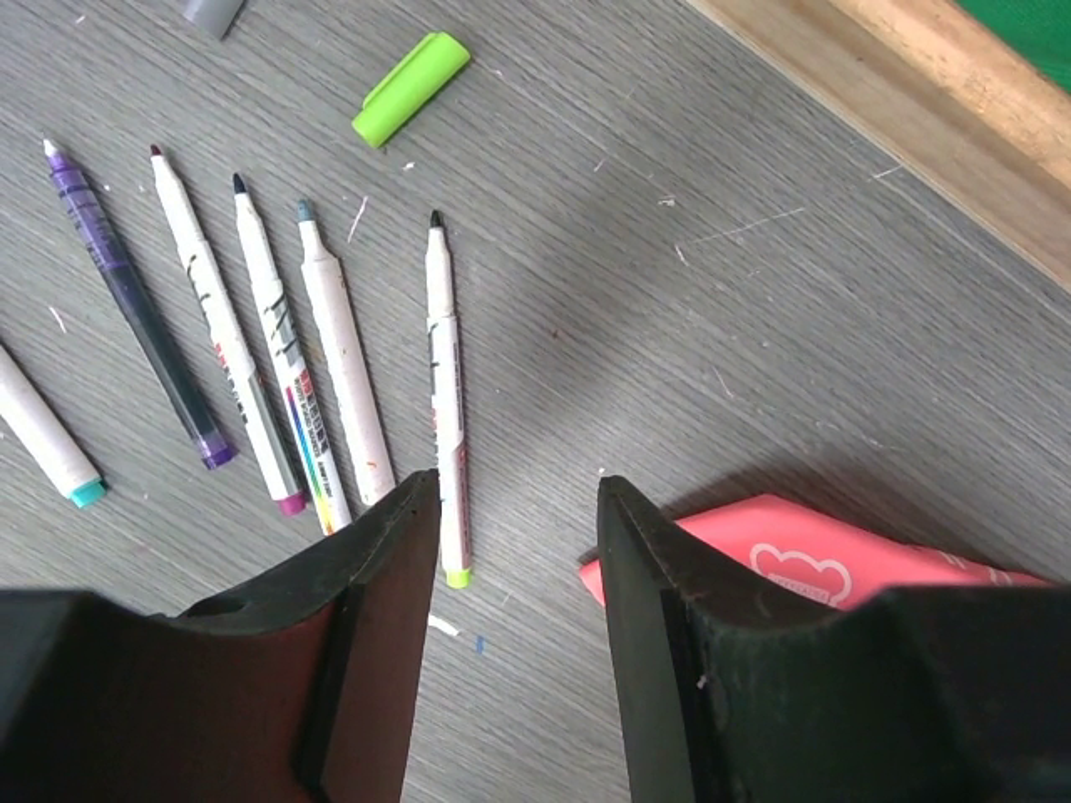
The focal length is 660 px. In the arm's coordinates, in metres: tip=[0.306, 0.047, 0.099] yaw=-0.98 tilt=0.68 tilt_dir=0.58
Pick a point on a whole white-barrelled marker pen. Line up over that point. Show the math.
Whole white-barrelled marker pen: at (444, 352)
Spot straight below the gripper: (518, 411)
Gap right in the image: about -0.025 m
Gap up in the image: about 0.022 m
Image right, in the arm's axes = (cos(yaw), sin(yaw)) = (cos(-0.98), sin(-0.98)) = (0.557, -0.830)
Image up, in the arm's axes = (-sin(yaw), cos(yaw)) = (0.830, 0.557)
Move = gap right * image right + gap up * image up = -0.025 * (0.557, -0.830) + 0.022 * (0.830, 0.557) = (0.004, 0.033) m
Goal = tip + move = (0.306, 0.047) + (0.004, 0.033) = (0.310, 0.080) m
Distance to move = sqrt(0.004^2 + 0.033^2) = 0.033 m
Lined up already (within 0.02 m)? 0.033 >= 0.02, so no
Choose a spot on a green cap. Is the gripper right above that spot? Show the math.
Green cap: at (432, 62)
Spot straight below the gripper: (518, 411)
Gap right in the image: about -0.026 m
Gap up in the image: about 0.112 m
Image right, in the arm's axes = (cos(yaw), sin(yaw)) = (cos(-0.98), sin(-0.98)) = (0.557, -0.830)
Image up, in the arm's axes = (-sin(yaw), cos(yaw)) = (0.830, 0.557)
Move = gap right * image right + gap up * image up = -0.026 * (0.557, -0.830) + 0.112 * (0.830, 0.557) = (0.078, 0.084) m
Goal = tip + move = (0.306, 0.047) + (0.078, 0.084) = (0.384, 0.131) m
Distance to move = sqrt(0.078^2 + 0.084^2) = 0.115 m
Lined up (within 0.02 m)? 0.115 >= 0.02, so no
